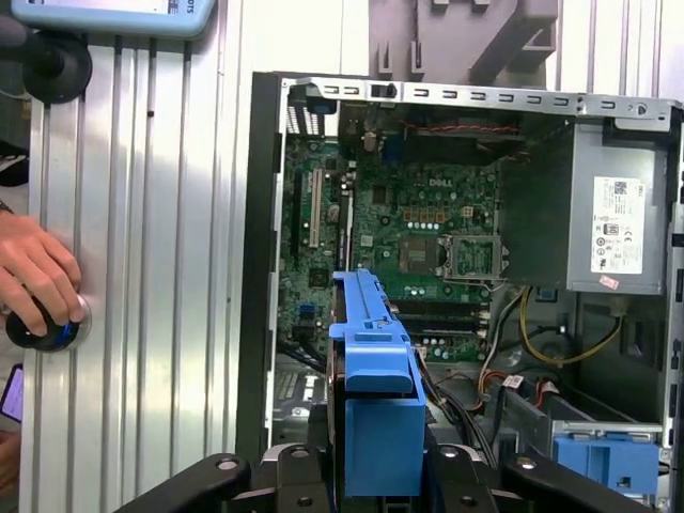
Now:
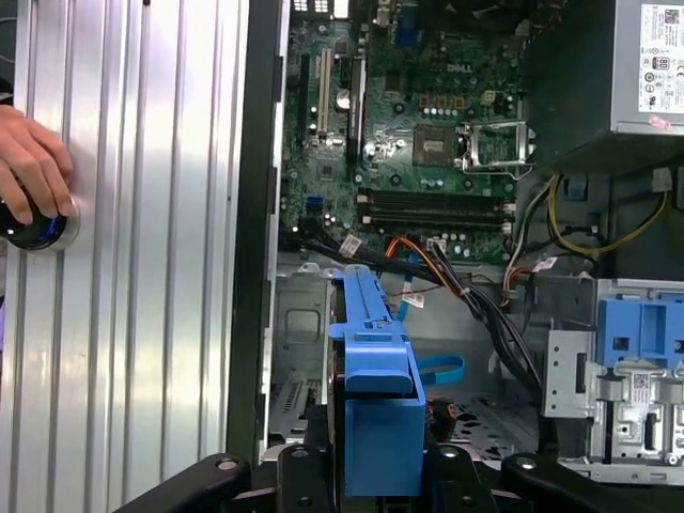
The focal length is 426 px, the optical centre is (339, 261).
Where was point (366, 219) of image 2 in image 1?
hidden
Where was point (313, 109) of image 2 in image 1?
[305, 223]
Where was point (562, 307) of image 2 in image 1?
[525, 429]
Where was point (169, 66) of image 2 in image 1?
[171, 176]
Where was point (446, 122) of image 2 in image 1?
[428, 233]
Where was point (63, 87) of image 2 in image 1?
[73, 195]
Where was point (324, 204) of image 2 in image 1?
[316, 311]
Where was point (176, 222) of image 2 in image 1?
[180, 321]
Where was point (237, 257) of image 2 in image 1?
[238, 410]
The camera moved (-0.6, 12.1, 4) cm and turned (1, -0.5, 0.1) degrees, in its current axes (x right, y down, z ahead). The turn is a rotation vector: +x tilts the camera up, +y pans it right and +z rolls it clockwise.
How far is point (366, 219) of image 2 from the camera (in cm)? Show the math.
Same point in image 1: hidden, so can't triangulate
Depth by eye ≈ 41.5 cm
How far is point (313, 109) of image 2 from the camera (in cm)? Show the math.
Same point in image 1: (305, 223)
Lens distortion: small
With the camera's turn undone = (305, 223) rotated by (-1, 0.5, -0.1) degrees = (309, 231)
Disparity in y = 231 − 109 = 122 px
Pixels from centre = 231 − 261 = -30 px
Depth = (focal length × move down − pixels from centre × move ahead) / disparity = (426 × 12.1 − (-30) × 4) / 122 = (5154.6 − (-120)) / 122 = 5274.6 / 122 = 43.2 cm
